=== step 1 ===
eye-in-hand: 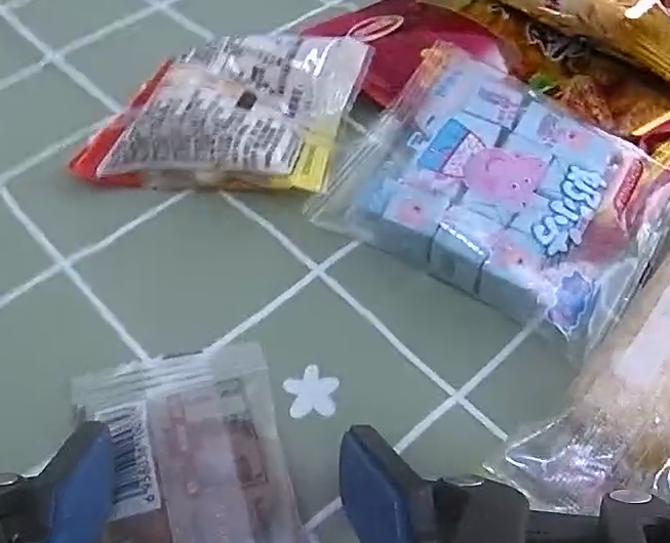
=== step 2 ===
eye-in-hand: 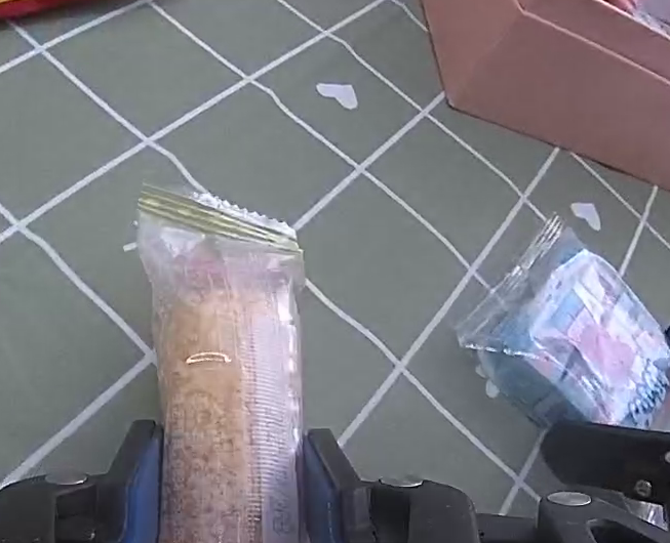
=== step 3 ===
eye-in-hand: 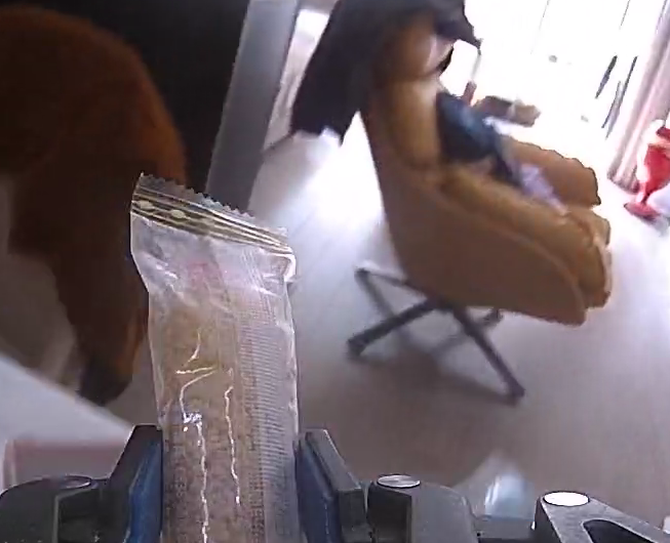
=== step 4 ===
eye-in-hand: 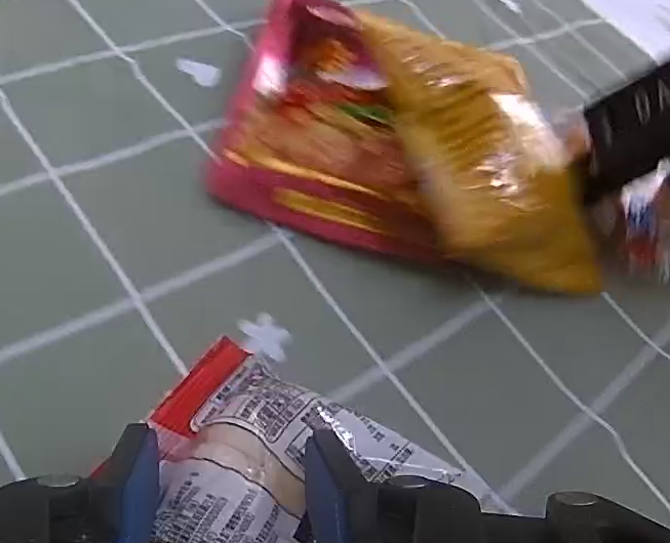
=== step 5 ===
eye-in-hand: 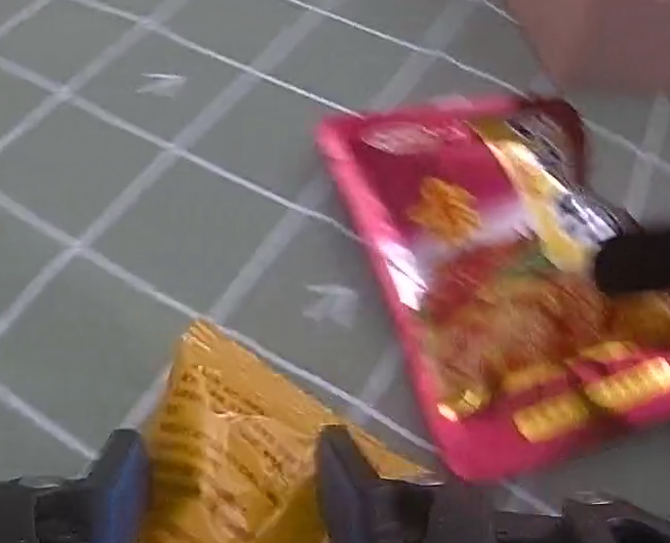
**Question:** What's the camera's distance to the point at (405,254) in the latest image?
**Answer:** 8.7 inches

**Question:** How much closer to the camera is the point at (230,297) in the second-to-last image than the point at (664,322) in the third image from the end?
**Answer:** 113.8 inches

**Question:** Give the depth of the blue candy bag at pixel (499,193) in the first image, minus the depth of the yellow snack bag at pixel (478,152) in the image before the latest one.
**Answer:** -1.4 inches

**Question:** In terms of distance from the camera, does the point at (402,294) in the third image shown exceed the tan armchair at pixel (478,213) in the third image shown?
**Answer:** yes

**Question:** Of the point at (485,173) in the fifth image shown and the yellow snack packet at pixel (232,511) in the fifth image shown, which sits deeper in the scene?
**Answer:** the point at (485,173) in the fifth image shown

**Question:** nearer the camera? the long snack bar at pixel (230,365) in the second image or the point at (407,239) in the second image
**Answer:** the long snack bar at pixel (230,365) in the second image

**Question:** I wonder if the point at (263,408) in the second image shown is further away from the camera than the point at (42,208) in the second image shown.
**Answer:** no

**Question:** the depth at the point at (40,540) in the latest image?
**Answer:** 3.4 inches

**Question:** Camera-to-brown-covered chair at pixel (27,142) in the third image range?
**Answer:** 38.0 inches

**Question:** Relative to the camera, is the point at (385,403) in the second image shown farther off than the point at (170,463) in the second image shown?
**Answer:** yes

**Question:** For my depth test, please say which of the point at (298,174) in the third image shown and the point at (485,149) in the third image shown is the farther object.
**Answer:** the point at (298,174) in the third image shown

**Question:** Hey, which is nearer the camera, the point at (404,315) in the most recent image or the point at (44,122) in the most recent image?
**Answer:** the point at (404,315) in the most recent image

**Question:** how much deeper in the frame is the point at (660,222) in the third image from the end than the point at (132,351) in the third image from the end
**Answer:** 125.6 inches

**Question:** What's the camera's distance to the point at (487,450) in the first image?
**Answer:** 6.9 inches

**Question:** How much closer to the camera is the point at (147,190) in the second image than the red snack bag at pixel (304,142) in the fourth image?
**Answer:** 1.6 inches

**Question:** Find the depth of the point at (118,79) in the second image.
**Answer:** 8.9 inches

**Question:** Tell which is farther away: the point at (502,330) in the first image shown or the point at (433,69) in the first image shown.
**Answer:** the point at (433,69) in the first image shown

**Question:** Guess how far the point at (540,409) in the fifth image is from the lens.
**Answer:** 7.7 inches

